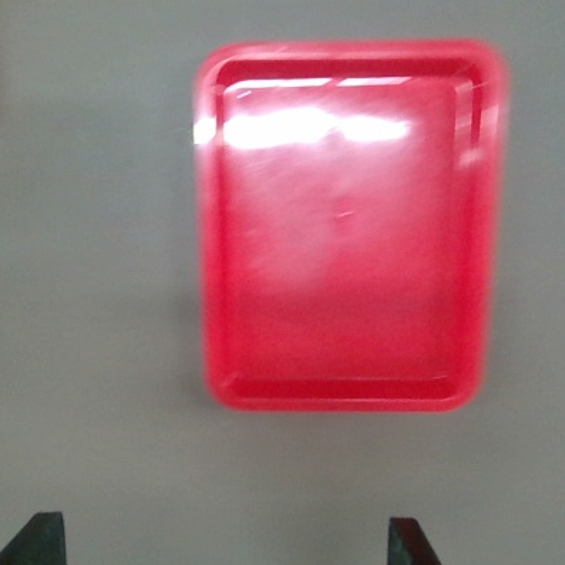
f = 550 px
You're looking through the wrist camera. How would you move to aim straight at the plain red tray @ (352,154)? Answer: 9.2 centimetres right; 17.9 centimetres up
What's the approach distance from the fingertips to the plain red tray @ (352,154)? Answer: Around 36.6 centimetres
